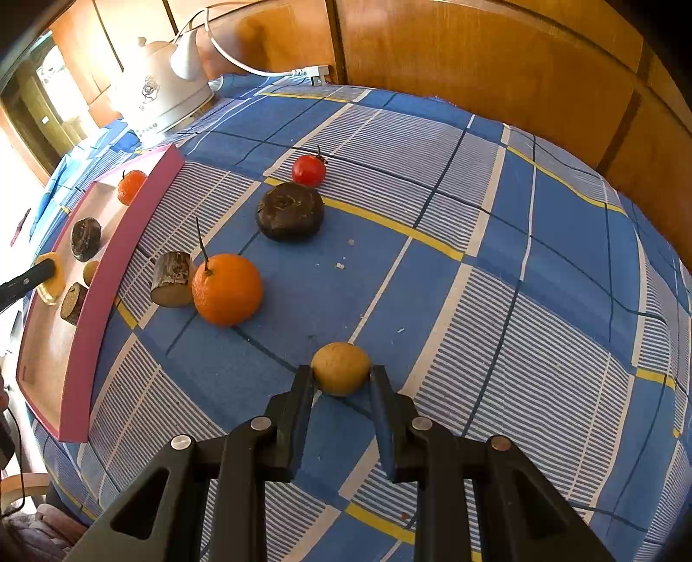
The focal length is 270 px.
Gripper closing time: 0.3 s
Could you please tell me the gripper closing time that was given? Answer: The gripper closing time given is 0.3 s.
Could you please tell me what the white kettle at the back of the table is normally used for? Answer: A kettle is normally used for boiling water.
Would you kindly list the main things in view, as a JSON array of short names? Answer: ["patterned tablecloth", "kettle", "white cable and plug", "shallow box", "small red tomato", "dark brown round object", "orange fruits", "short pieces of wood", "small round yellowish-brown object", "black gripper jaws"]
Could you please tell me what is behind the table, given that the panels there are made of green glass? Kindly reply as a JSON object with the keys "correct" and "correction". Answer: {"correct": false, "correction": "The panels behind the table are brown and look like wood, not green glass."}
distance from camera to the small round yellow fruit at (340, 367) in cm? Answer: About 11.3 cm
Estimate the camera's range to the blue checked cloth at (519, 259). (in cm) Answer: About 14.6 cm
